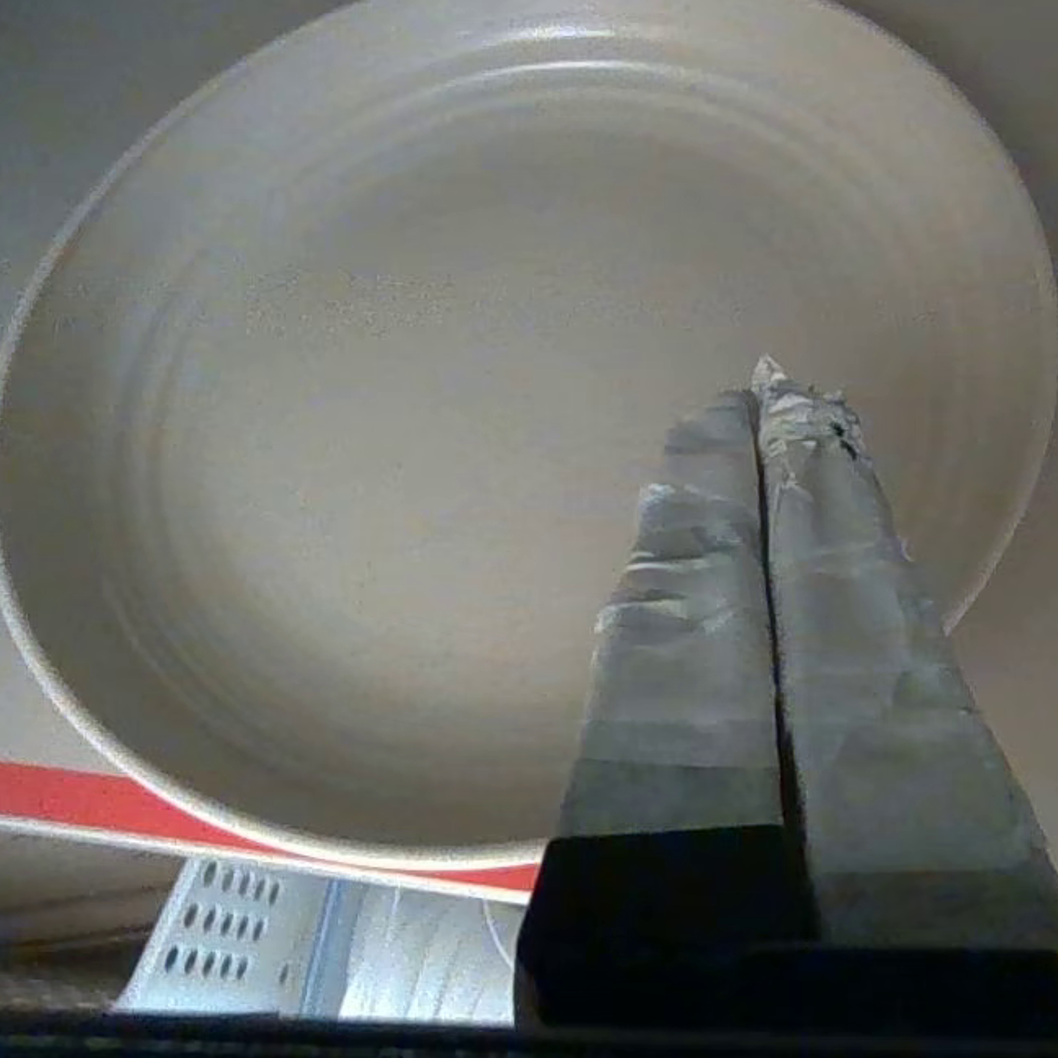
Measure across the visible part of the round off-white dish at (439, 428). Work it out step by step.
True size ≈ 20.4 cm
Opposite edges: (31, 665), (978, 117)
Size in the image = sqrt((978 - 31)^2 + (665 - 117)^2) = 1094 px
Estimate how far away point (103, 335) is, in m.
0.22
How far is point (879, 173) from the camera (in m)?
0.23
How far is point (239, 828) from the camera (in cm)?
15.8
